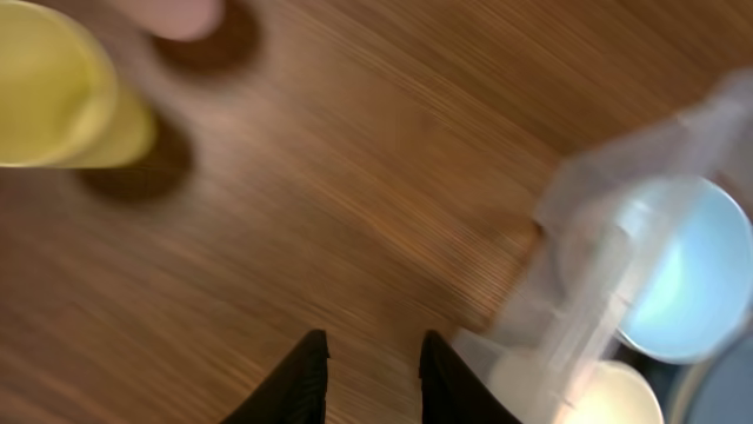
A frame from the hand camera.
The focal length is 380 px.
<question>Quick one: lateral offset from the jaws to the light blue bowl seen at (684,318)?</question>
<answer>22.8 cm to the right or so.</answer>
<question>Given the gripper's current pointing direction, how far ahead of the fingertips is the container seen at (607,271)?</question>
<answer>7.6 cm ahead.</answer>
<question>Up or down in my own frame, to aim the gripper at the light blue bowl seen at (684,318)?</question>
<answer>It's down in the gripper's frame.</answer>
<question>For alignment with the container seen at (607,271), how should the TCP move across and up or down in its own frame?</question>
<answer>Move 10.8 cm to the right and 3.0 cm down.</answer>
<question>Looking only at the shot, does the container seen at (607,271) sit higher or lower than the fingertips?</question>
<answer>The container seen at (607,271) is higher in the shot.</answer>
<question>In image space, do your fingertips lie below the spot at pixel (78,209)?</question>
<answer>Yes.</answer>
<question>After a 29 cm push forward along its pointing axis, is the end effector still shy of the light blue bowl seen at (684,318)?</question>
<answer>no</answer>
